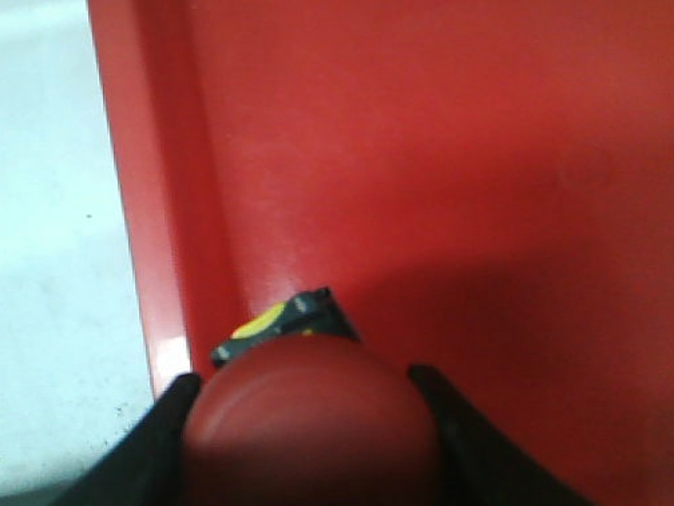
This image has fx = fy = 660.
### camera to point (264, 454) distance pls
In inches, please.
3.2 in.

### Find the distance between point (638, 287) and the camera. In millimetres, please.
207 mm.

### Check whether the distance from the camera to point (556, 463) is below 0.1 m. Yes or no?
No.

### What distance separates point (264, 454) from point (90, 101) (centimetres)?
16.9 cm.

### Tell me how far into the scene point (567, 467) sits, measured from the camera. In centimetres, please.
20.3 cm.

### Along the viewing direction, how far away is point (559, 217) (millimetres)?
209 mm.

